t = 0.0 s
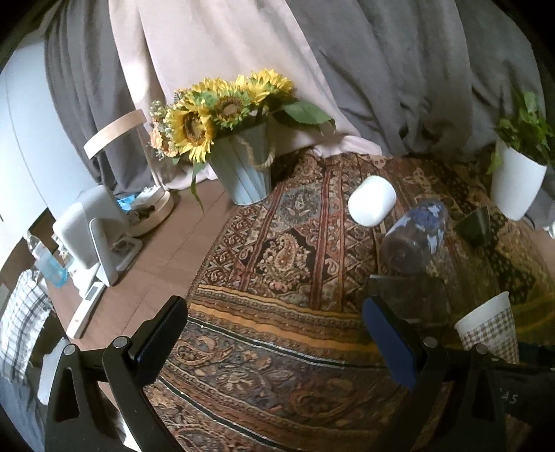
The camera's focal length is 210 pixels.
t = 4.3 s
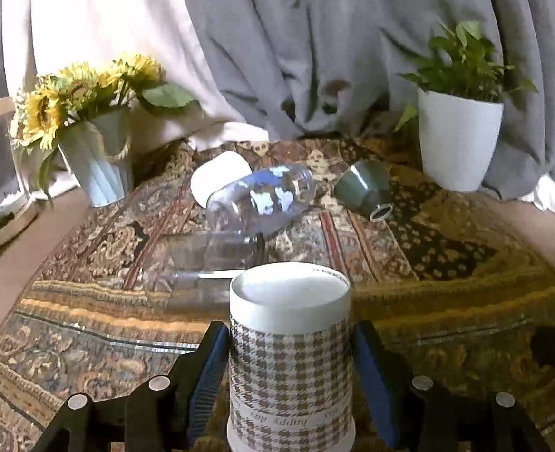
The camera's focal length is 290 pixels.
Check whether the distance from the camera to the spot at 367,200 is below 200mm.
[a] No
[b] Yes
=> [a]
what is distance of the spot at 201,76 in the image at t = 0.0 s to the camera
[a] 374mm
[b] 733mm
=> [a]
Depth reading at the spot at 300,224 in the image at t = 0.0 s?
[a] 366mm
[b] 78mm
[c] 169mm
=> [a]
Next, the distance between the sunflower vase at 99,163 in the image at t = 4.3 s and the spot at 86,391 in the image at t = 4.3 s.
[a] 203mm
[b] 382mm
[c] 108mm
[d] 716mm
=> [b]
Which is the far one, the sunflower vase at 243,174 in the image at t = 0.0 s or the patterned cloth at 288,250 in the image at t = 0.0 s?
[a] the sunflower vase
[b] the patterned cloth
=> [a]
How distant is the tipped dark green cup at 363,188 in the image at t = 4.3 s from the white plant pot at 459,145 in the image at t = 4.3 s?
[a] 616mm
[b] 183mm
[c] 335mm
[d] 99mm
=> [b]
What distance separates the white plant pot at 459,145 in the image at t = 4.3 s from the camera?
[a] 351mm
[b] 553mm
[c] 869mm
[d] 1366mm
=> [a]
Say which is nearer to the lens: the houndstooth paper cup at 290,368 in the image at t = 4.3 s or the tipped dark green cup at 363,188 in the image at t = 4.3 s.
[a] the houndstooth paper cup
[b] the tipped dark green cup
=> [a]
